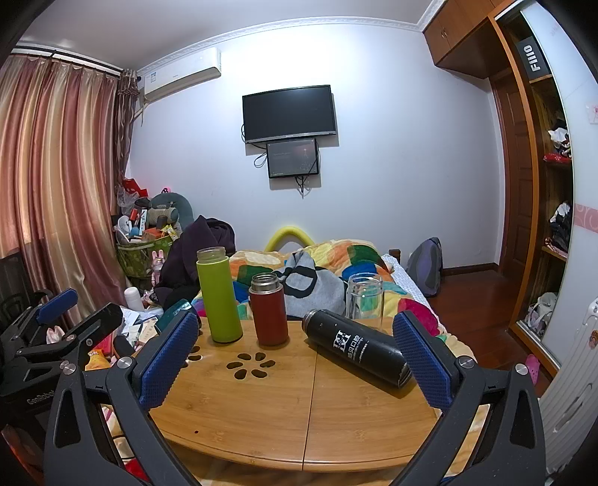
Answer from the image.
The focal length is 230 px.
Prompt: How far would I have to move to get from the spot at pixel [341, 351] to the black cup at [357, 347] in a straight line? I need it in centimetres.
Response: 3.2 cm

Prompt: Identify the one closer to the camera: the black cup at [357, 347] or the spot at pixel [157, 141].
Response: The black cup at [357, 347]

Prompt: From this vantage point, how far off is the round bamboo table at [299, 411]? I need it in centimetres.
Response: 24.2 cm

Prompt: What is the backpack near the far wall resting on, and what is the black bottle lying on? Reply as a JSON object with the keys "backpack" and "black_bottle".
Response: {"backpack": "on the floor", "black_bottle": "on the table"}

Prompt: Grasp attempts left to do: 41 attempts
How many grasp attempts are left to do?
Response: 41 attempts

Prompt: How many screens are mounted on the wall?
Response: Two screens

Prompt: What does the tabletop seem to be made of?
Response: It seems to be made of wood or bamboo.

